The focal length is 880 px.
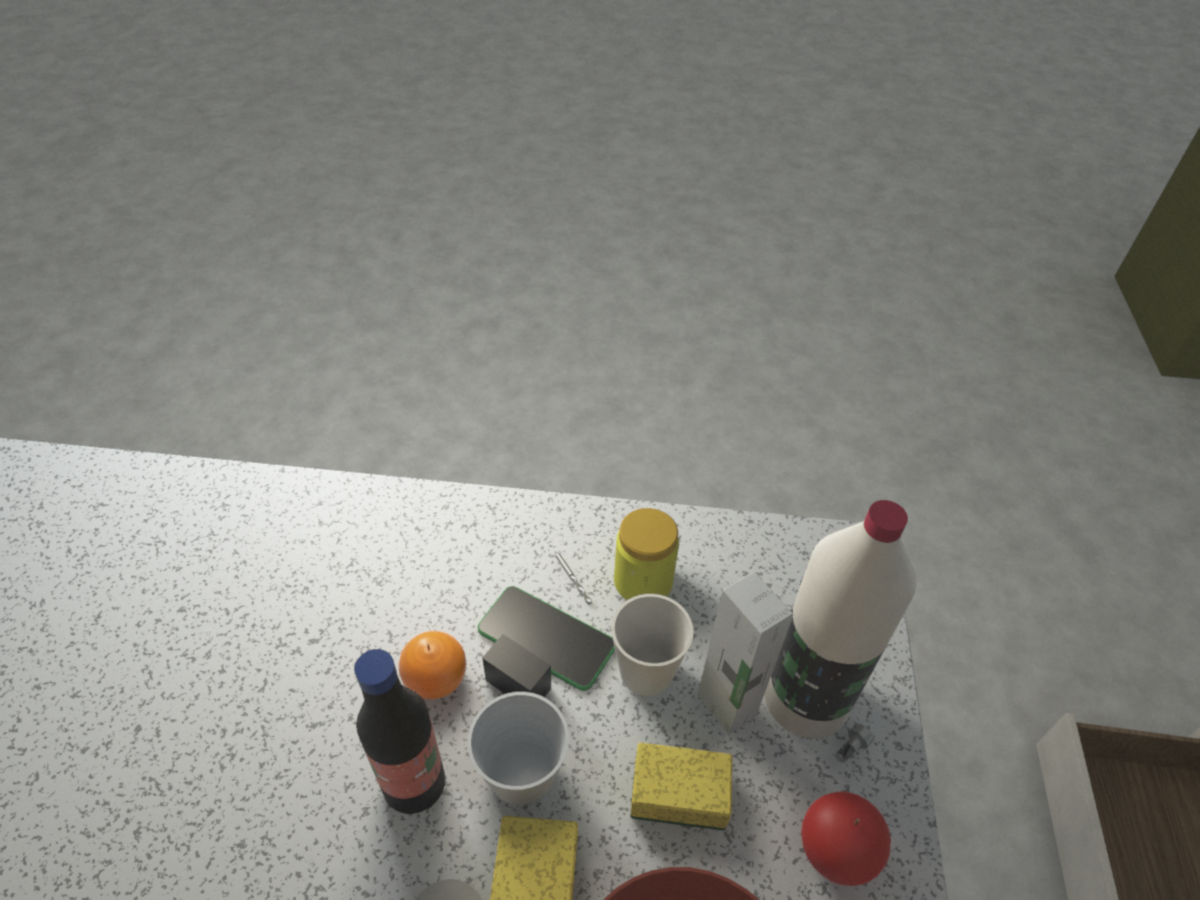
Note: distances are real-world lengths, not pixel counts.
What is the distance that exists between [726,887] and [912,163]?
2636 mm

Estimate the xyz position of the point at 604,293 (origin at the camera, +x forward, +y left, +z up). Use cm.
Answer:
(234.7, -1.2, 42.0)

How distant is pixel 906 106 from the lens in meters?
3.094

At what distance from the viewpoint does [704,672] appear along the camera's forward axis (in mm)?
867

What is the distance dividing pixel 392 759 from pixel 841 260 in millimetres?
2101

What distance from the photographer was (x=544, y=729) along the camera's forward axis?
84.2cm

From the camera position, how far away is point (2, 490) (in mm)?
1062

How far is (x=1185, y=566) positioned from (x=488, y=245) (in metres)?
1.854

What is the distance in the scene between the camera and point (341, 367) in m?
2.128

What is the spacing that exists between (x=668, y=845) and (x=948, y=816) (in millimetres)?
858

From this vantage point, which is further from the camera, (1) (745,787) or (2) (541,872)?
(1) (745,787)

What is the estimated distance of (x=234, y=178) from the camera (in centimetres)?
267.2

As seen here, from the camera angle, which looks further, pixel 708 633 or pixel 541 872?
pixel 708 633

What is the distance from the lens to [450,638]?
88.5cm

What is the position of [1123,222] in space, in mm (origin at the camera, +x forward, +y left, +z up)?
(2641, -1580, 687)

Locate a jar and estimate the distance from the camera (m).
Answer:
(646, 553), 0.904 m

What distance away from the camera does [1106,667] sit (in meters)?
1.642

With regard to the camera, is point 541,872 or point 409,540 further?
point 409,540
